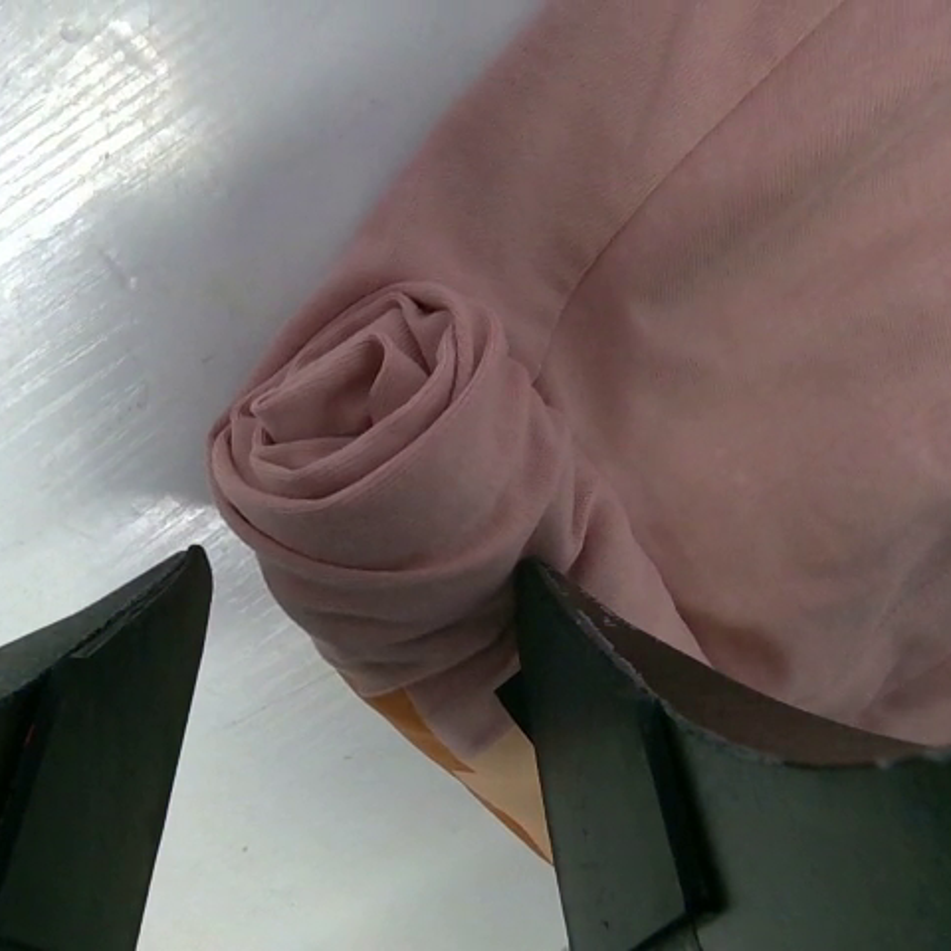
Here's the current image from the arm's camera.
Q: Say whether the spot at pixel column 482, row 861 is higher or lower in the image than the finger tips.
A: lower
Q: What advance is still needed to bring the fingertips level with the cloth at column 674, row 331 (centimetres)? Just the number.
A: 4.7
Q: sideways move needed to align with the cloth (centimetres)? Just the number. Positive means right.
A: 6.5
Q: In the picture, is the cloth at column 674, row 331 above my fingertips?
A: yes
